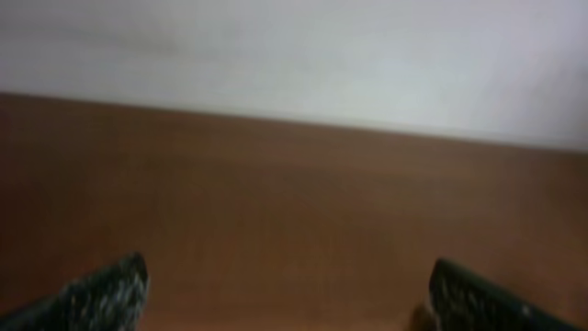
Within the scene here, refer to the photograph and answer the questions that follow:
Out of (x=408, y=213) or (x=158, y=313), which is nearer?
(x=158, y=313)

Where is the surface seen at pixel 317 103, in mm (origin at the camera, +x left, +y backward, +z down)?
(-48, -631, -132)

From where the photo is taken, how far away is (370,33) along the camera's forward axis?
21.44 inches

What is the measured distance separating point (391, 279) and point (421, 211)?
155mm

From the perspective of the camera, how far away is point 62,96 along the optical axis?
1.925ft

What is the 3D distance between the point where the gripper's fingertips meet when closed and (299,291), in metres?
0.29

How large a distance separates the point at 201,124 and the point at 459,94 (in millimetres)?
543

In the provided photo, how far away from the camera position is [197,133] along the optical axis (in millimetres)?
565

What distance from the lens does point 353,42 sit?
0.55 metres

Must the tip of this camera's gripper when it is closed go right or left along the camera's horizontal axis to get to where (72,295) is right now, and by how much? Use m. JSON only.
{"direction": "left", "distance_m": 0.048}

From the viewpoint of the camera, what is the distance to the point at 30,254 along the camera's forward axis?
1.124ft

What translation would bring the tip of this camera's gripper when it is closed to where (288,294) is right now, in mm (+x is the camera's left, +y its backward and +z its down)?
(7, -259, 119)

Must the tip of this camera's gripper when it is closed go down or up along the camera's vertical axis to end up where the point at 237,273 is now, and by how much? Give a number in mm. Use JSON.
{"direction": "down", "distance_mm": 98}

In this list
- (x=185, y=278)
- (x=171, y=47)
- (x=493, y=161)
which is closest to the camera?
(x=185, y=278)

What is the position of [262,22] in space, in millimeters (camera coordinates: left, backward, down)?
(57, -522, -252)

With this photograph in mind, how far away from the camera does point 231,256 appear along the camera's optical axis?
0.38 metres

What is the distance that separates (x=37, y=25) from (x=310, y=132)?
1.699ft

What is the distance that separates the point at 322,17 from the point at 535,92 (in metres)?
0.50

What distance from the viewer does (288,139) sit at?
0.59 m

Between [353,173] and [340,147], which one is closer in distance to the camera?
[353,173]

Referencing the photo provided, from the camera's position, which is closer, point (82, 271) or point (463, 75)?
point (82, 271)

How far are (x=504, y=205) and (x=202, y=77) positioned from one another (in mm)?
618

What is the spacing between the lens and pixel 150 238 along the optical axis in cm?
38.2

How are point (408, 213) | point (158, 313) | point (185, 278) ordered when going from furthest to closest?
point (408, 213) > point (185, 278) > point (158, 313)

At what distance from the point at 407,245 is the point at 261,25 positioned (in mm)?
438

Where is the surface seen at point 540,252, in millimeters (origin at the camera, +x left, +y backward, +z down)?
(-391, -469, 137)

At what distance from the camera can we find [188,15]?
50.8cm
